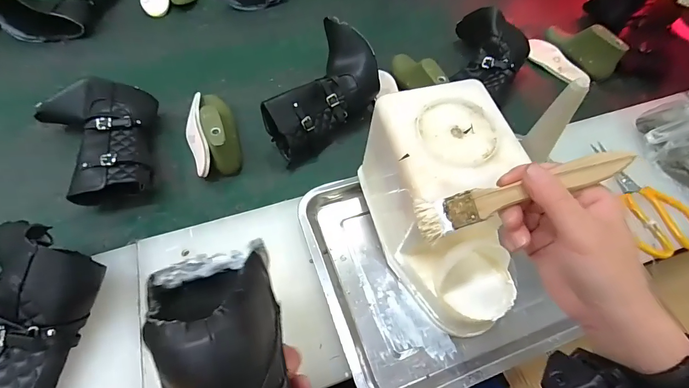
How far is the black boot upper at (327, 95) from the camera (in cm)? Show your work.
Edges: (365, 38), (279, 152)
Actual size across the line of sight ≈ 24.2 cm
Apparent size = √((365 - 279)² + (152 - 38)²) = 143 px
Focal length ≈ 360 px
Distance = focal length · actual size / apparent size = 360 · 24.2 / 143 = 60.9 cm
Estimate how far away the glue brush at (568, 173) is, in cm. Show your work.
Edges: (416, 220), (631, 163)
Actual size across the line of sight ≈ 14.6 cm
Apparent size = √((631 - 416)² + (220 - 163)²) = 222 px
Distance = focal length · actual size / apparent size = 360 · 14.6 / 222 = 23.7 cm
